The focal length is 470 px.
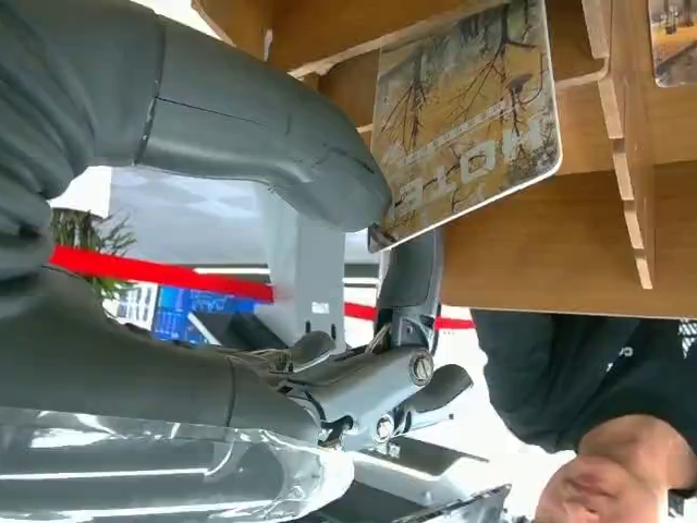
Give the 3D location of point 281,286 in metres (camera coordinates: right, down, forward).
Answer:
(-0.176, 0.065, 1.267)

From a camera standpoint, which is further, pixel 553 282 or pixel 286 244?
pixel 286 244

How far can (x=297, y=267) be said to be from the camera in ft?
4.08

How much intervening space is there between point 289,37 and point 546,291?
14.1cm

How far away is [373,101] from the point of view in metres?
0.15

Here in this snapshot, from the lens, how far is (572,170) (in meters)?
0.20

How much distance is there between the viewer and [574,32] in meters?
0.11

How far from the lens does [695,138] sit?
6.47 inches

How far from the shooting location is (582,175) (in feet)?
0.65

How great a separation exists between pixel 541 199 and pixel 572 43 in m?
0.10

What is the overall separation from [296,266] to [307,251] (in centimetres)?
5.9

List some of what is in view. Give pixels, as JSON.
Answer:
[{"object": "card", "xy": [466, 114]}]

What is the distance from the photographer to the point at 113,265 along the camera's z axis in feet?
3.19

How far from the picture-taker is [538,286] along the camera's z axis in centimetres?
19.9

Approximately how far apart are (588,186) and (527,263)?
4.1cm

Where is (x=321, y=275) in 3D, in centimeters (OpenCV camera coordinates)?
(-7.0, 3.7, 129.8)
